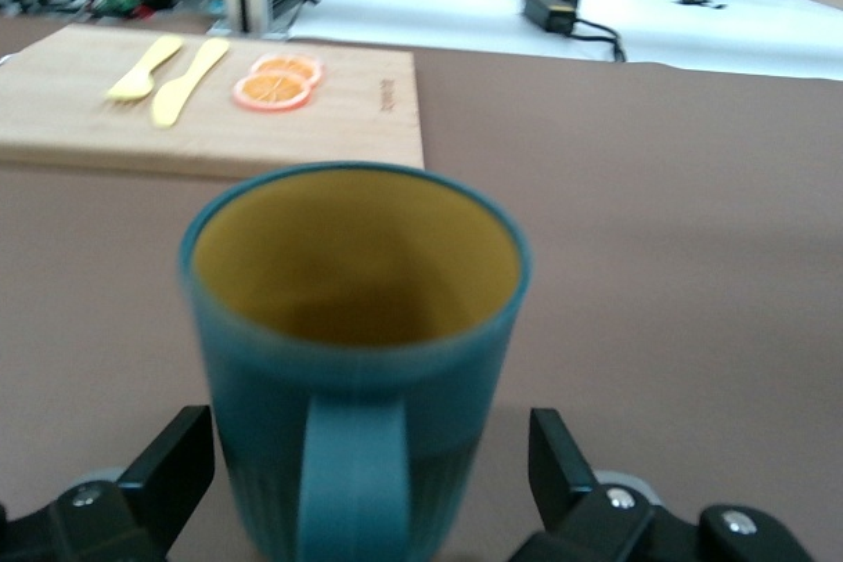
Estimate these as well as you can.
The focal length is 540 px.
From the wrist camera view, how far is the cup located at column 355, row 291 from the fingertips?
4.6 cm

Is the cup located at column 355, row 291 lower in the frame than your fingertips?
no

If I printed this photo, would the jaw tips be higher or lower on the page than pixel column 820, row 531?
higher

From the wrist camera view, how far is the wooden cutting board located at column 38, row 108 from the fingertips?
33.5 cm

